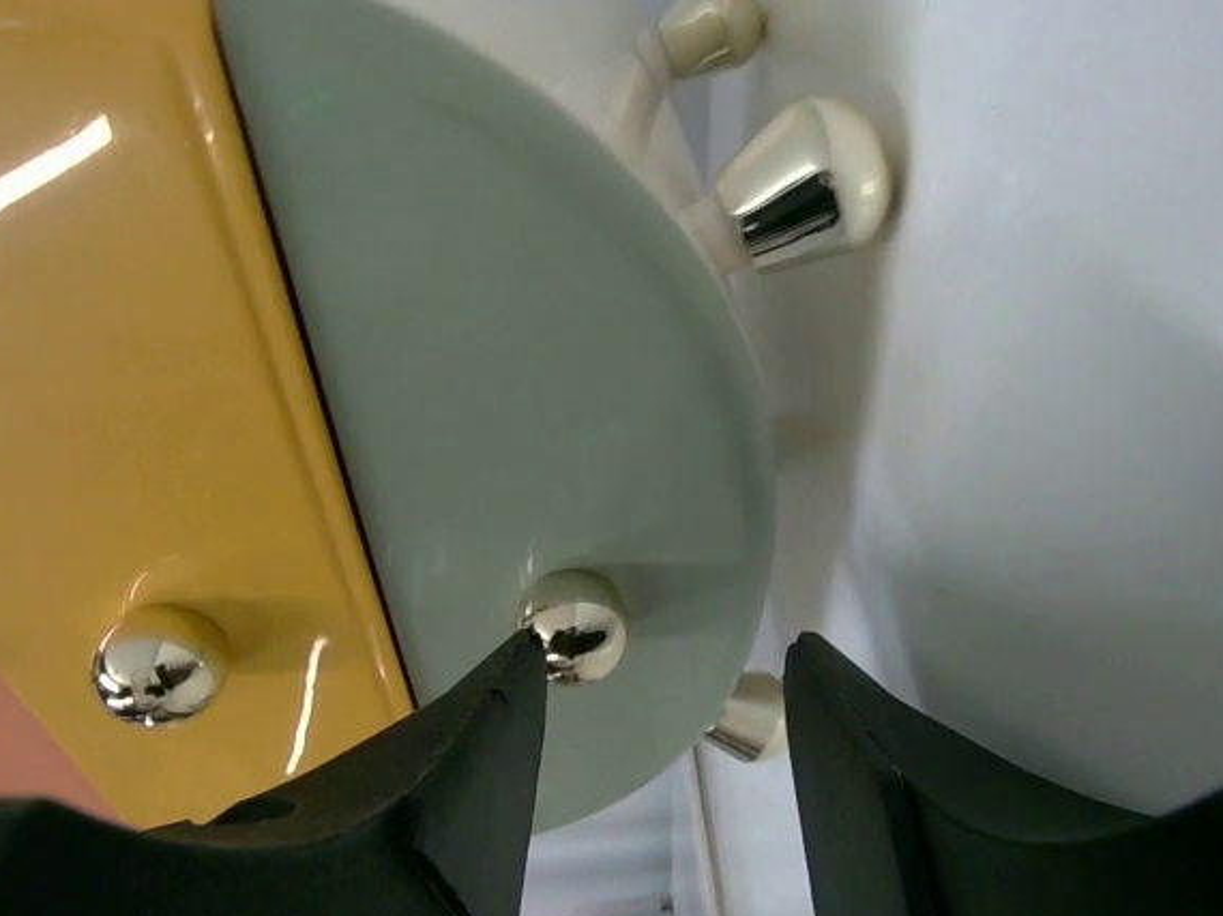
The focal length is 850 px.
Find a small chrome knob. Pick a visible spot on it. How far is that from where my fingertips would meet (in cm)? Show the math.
Where the fingertips would meet: pixel (665, 648), depth ≈ 14.9 cm
Small chrome knob: pixel (161, 659), depth ≈ 15.6 cm
Forward = object depth - fingertip depth = 15.6 - 14.9 = 0.7 cm
Right of the fingertips ≈ -9.4 cm
Down from the fingertips ≈ 0.3 cm
Total distance = √(forward² + right² + down²) = √(0.7² + (-9.4)² + 0.3²) = 9.4 cm
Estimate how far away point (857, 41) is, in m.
0.156
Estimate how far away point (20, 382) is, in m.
0.127
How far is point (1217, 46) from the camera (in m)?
0.067
